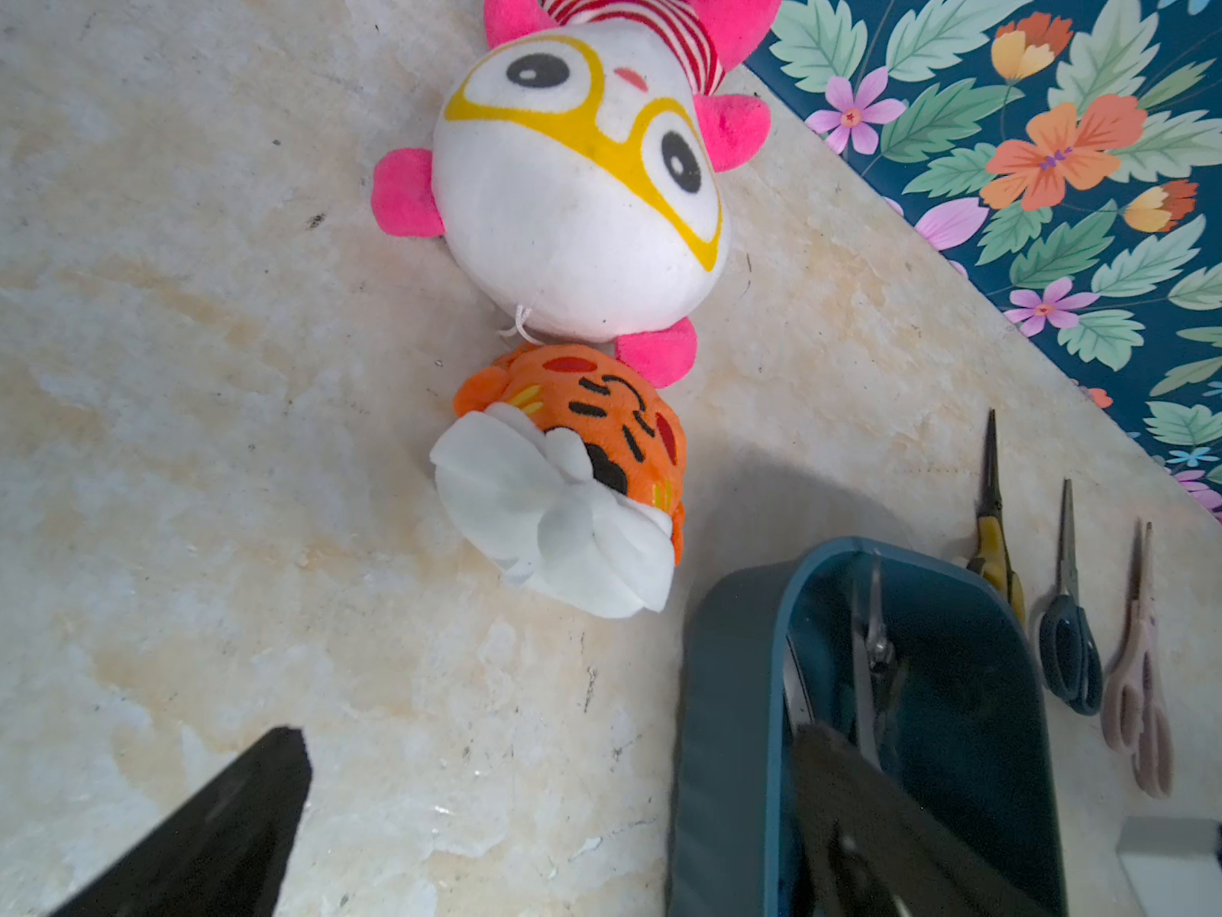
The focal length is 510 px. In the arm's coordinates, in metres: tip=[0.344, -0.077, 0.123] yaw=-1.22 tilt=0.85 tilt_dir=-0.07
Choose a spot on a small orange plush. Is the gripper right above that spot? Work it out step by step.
Small orange plush: pixel (564, 383)
Where the gripper would land: (434, 687)
Error right in the image: about 0.028 m
Error up in the image: about 0.097 m
Image right, in the arm's axes = (cos(yaw), sin(yaw)) = (cos(-1.22), sin(-1.22)) = (0.344, -0.939)
Image up, in the arm's axes = (-sin(yaw), cos(yaw)) = (0.939, 0.344)
Move = error right * image right + error up * image up = 0.028 * (0.344, -0.939) + 0.097 * (0.939, 0.344) = (0.101, 0.007) m
Target = tip + move = (0.344, -0.077) + (0.101, 0.007) = (0.445, -0.070) m
Length of the move = sqrt(0.101^2 + 0.007^2) = 0.101 m
Lined up (within 0.02 m)? 0.101 >= 0.02, so no
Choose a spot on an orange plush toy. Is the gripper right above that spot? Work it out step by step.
Orange plush toy: pixel (560, 456)
Where the gripper would land: (434, 687)
Error right in the image: about 0.021 m
Error up in the image: about 0.068 m
Image right, in the arm's axes = (cos(yaw), sin(yaw)) = (cos(-1.22), sin(-1.22)) = (0.344, -0.939)
Image up, in the arm's axes = (-sin(yaw), cos(yaw)) = (0.939, 0.344)
Move = error right * image right + error up * image up = 0.021 * (0.344, -0.939) + 0.068 * (0.939, 0.344) = (0.071, 0.004) m
Target = tip + move = (0.344, -0.077) + (0.071, 0.004) = (0.415, -0.073) m
Length of the move = sqrt(0.071^2 + 0.004^2) = 0.071 m
Lined up (within 0.02 m)? 0.071 >= 0.02, so no
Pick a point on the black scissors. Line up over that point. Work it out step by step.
Black scissors: pixel (1068, 647)
Where the gripper would land: (434, 687)
Error right in the image: about 0.436 m
Error up in the image: about 0.005 m
Image right, in the arm's axes = (cos(yaw), sin(yaw)) = (cos(-1.22), sin(-1.22)) = (0.344, -0.939)
Image up, in the arm's axes = (-sin(yaw), cos(yaw)) = (0.939, 0.344)
Move = error right * image right + error up * image up = 0.436 * (0.344, -0.939) + 0.005 * (0.939, 0.344) = (0.155, -0.408) m
Target = tip + move = (0.344, -0.077) + (0.155, -0.408) = (0.499, -0.485) m
Length of the move = sqrt(0.155^2 + (-0.408)^2) = 0.436 m
Lined up already (within 0.02 m)? 0.436 >= 0.02, so no
